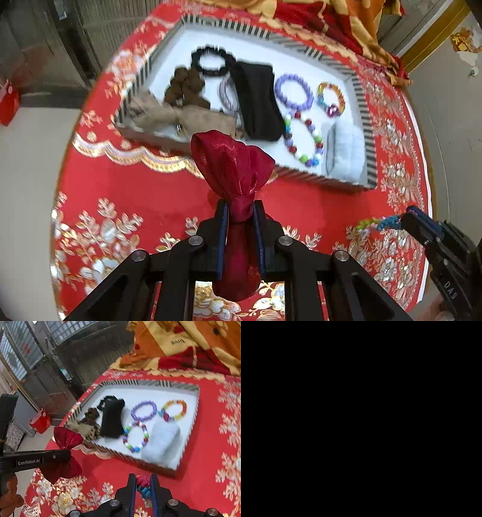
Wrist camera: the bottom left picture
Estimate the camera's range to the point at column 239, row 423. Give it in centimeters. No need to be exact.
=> 20 centimeters
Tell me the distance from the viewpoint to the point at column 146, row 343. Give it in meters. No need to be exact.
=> 0.49 meters
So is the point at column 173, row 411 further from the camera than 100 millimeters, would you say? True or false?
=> true
